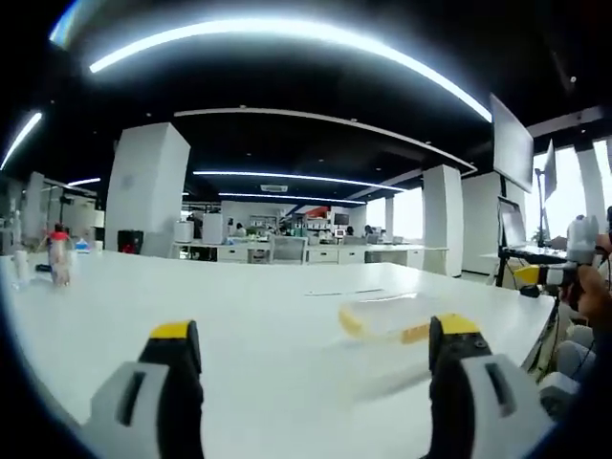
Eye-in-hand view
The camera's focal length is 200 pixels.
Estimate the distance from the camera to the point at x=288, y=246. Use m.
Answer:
Approx. 2.46 m.
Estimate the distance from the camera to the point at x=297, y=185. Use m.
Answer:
Approx. 5.50 m.
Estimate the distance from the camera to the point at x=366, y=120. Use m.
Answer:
Approx. 2.91 m.
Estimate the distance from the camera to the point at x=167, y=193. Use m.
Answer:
Approx. 2.58 m.
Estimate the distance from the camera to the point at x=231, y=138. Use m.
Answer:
Approx. 3.40 m.
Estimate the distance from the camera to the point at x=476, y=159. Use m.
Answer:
Approx. 3.40 m.
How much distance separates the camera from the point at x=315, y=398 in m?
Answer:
Approx. 0.18 m.
